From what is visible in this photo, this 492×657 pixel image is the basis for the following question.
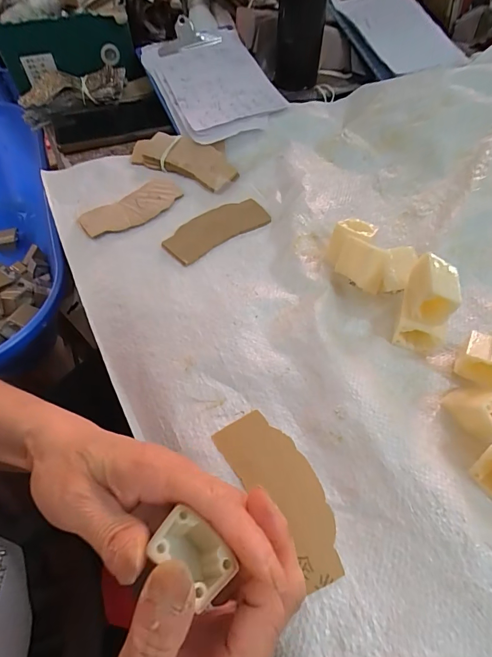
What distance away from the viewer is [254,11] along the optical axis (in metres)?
0.533

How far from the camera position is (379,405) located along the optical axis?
260 mm

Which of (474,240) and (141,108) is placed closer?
(474,240)

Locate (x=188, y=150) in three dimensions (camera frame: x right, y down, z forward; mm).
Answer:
(-68, -209, 432)

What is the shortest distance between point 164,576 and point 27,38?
60.4cm

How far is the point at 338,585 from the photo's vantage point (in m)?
0.215

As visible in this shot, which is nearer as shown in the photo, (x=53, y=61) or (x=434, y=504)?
(x=434, y=504)

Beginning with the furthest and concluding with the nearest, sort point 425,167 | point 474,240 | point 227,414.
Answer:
point 425,167 → point 474,240 → point 227,414

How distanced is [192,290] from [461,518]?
0.842 feet

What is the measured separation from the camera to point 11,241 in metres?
0.710

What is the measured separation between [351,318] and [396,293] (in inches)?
1.77

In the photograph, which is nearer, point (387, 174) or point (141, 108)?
point (387, 174)

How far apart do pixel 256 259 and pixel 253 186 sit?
0.365 feet

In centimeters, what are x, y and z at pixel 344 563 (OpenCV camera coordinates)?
(6.0, 14.2, 22.2)

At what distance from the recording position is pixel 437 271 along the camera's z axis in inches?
10.39

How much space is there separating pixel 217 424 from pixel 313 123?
41.5cm

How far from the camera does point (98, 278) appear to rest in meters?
0.351

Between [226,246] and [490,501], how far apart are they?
0.293 meters

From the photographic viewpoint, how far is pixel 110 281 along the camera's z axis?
0.347m

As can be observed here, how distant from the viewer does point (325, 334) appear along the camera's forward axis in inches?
11.60

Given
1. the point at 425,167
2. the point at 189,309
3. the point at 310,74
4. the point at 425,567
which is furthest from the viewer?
the point at 310,74

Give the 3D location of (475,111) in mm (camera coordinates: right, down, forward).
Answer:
(282, -267, 452)

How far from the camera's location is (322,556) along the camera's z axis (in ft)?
0.730
